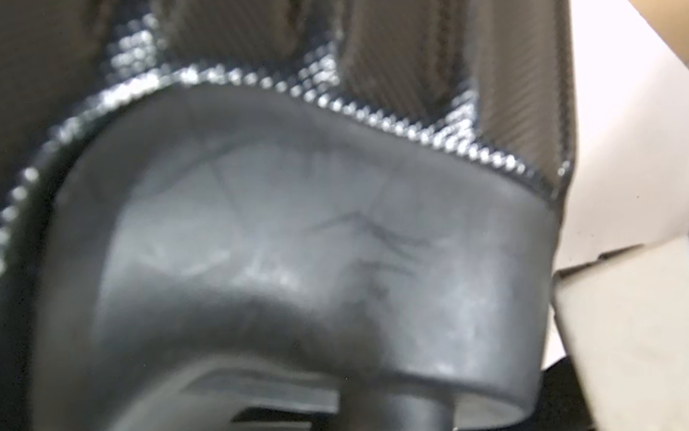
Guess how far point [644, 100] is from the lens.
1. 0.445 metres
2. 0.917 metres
1. 0.445 metres
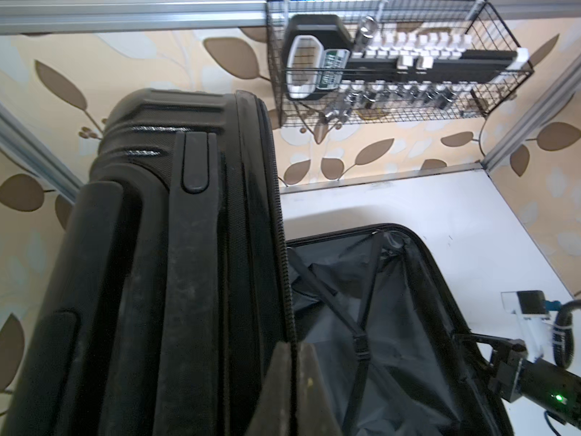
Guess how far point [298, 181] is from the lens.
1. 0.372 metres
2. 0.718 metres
2. 0.718 metres
